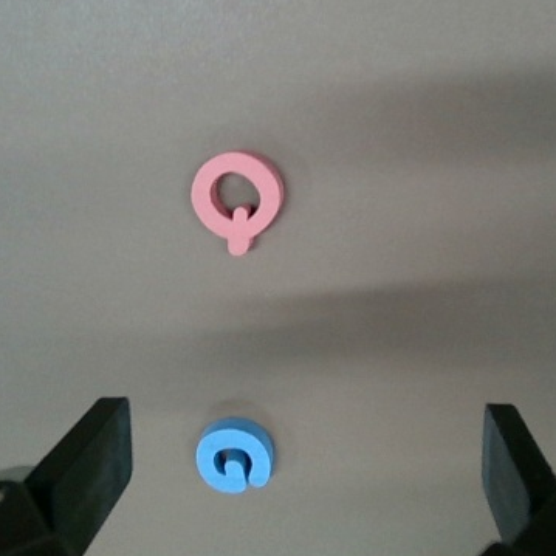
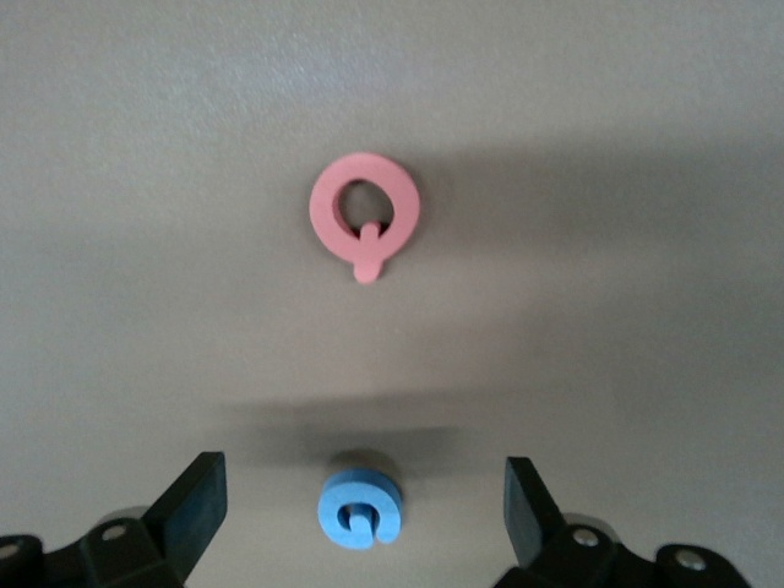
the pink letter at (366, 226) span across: 0.032 m
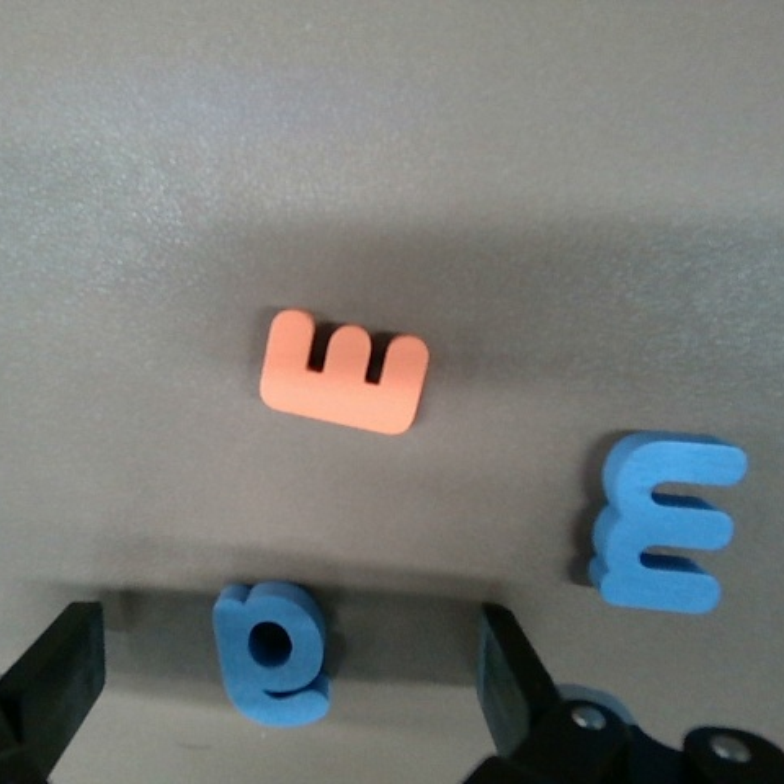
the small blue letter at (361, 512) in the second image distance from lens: 0.181 m
